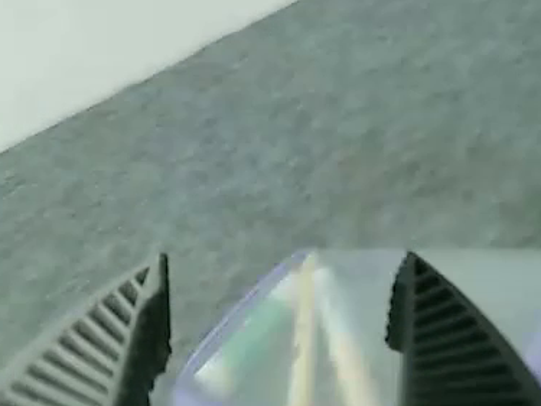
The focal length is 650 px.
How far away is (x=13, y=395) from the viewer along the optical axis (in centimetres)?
8.9

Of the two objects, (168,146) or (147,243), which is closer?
(147,243)

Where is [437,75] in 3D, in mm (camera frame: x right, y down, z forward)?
(132, -100, 523)

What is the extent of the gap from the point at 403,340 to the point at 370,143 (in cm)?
37.4

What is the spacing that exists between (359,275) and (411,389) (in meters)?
0.292

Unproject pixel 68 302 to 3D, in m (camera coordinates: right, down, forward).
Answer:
(-0.127, 0.063, 0.404)

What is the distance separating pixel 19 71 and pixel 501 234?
0.369 m

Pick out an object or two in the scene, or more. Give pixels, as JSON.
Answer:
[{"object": "pouch", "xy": [338, 344]}, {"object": "stationery", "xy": [308, 344]}]

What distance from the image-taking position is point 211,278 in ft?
1.326

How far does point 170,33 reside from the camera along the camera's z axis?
576 millimetres

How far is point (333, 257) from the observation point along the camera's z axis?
40.3cm

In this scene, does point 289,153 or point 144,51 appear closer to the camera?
point 289,153

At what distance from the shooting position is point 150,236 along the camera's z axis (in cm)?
43.6

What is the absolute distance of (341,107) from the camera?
50.9cm

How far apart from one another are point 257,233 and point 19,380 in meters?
0.335

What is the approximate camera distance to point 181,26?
1.899 feet

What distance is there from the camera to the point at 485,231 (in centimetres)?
40.4
